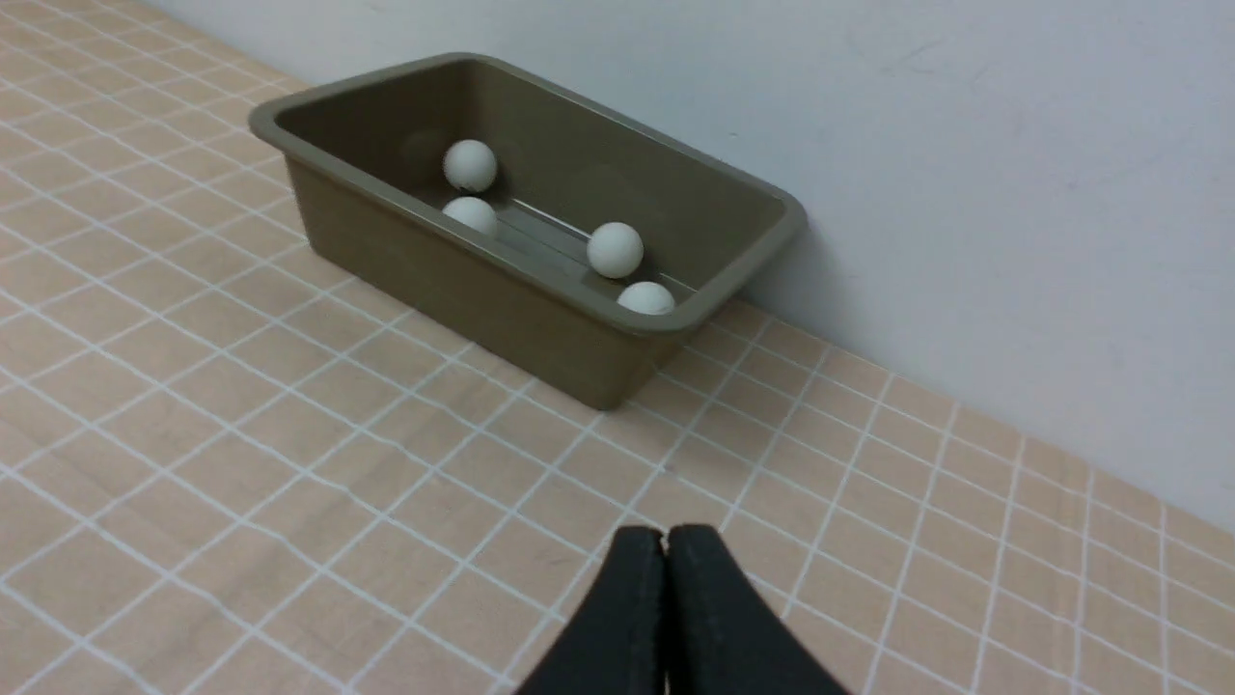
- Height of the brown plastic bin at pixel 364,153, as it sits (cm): 9.2
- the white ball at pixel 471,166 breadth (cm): 3.9
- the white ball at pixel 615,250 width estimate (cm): 3.9
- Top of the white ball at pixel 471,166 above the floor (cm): 4.2
